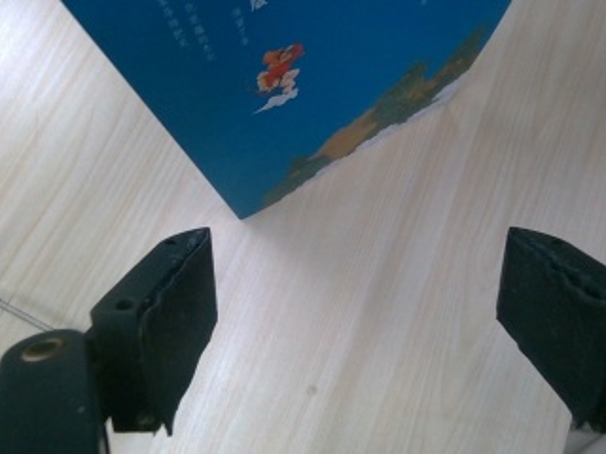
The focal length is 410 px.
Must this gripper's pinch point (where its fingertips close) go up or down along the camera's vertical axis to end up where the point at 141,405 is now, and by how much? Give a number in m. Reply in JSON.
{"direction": "down", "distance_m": 0.022}

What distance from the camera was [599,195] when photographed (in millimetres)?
277

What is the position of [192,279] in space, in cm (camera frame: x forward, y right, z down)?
(8.7, -2.3, 1.1)

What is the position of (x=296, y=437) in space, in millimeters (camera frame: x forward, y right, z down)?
(249, -4, 128)

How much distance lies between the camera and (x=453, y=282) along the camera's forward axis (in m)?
0.268

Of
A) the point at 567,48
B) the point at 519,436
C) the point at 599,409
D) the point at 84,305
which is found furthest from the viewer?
the point at 567,48

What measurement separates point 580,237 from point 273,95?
232mm

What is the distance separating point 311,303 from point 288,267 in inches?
1.11

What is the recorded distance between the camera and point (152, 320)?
2.72 inches

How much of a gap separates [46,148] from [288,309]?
0.703 feet

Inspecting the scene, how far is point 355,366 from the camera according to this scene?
0.846 feet

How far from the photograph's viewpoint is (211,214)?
0.287 meters

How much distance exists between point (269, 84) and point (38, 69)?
0.259 metres

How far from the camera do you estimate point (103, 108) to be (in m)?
0.312

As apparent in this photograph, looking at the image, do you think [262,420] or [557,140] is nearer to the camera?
[262,420]

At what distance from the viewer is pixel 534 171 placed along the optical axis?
28.4 centimetres

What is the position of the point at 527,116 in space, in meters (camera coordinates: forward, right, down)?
(0.294, 0.164, -0.081)

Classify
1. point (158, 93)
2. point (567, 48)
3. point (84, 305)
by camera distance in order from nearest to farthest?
1. point (158, 93)
2. point (84, 305)
3. point (567, 48)

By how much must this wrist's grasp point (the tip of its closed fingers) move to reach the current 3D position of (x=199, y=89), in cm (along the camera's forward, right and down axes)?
(3.1, -4.9, -5.5)

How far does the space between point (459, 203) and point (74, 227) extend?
26.7 cm

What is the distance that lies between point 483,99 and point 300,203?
0.158 meters

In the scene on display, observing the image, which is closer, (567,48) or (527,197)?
(527,197)

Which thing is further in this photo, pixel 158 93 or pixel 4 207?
pixel 4 207

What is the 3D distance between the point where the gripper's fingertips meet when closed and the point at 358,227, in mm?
169

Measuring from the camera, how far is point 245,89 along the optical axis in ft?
0.519

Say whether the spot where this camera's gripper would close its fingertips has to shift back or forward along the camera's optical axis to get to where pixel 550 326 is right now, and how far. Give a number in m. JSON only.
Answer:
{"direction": "back", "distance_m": 0.034}

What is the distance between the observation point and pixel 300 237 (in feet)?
0.919
